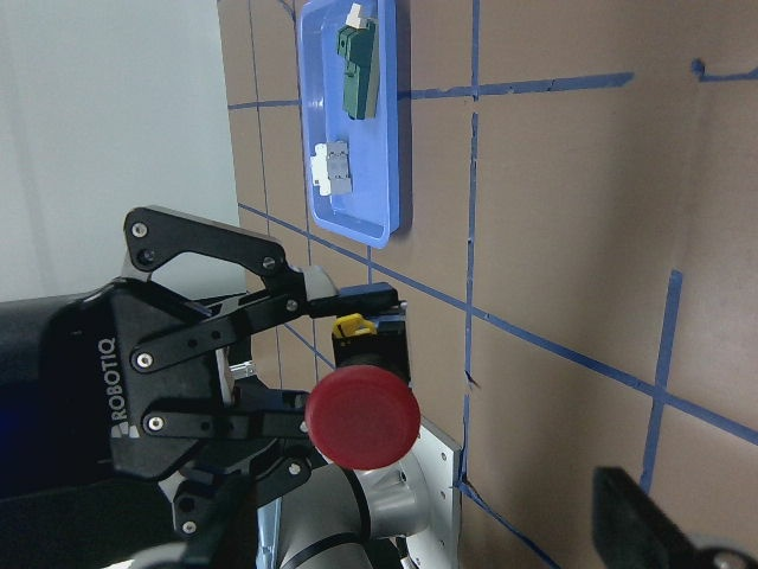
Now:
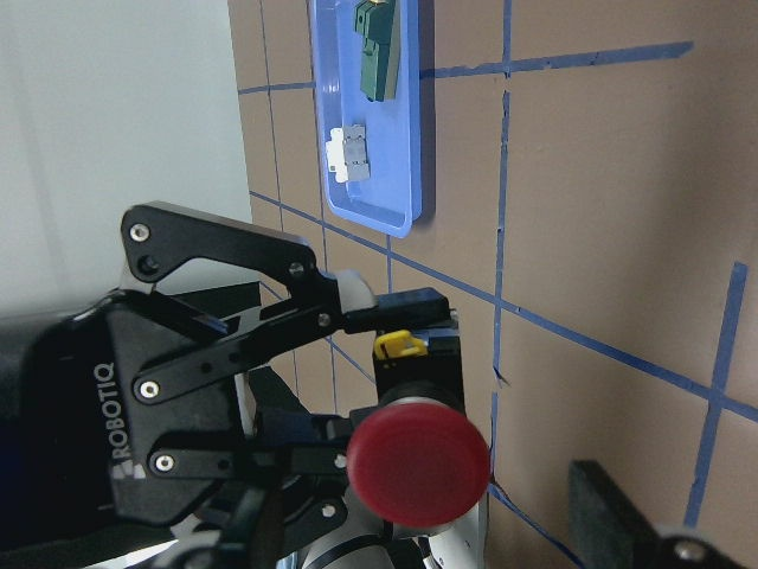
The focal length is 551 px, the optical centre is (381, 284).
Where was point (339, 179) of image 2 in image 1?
[323, 192]
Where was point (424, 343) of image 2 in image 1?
[375, 325]
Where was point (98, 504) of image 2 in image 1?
[98, 458]
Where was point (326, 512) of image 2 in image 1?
[292, 470]
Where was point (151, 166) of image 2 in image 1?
[141, 178]
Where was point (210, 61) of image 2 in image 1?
[201, 76]
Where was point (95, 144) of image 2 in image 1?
[87, 155]
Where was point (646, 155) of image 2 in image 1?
[595, 174]
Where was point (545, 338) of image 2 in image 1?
[511, 342]
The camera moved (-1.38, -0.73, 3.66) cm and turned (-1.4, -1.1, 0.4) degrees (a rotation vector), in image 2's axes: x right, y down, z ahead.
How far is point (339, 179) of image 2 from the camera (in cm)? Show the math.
Match in image 1: (323, 192)
Lens distortion: small
Corrected for the turn = (323, 192) rotated by (1.4, 1.1, -0.4) degrees = (333, 179)
Disparity in x = 333 - 339 = -6 px, too small to triangulate
Depth by eye: about 81.5 cm
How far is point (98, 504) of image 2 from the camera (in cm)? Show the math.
Match in image 1: (98, 458)
Lens distortion: small
Corrected for the turn = (98, 458) rotated by (1.4, 1.1, -0.4) degrees = (114, 444)
Disparity in y = 444 - 504 = -60 px
Pixels from centre = 444 - 284 = 160 px
Depth = (focal length * move down - pixels from centre * move ahead) / disparity = (551 * (-0.73) - 160 * 3.66) / (-60) = (-402.23 - 585.6) / (-60) = -987.83 / (-60) = 16.5 cm
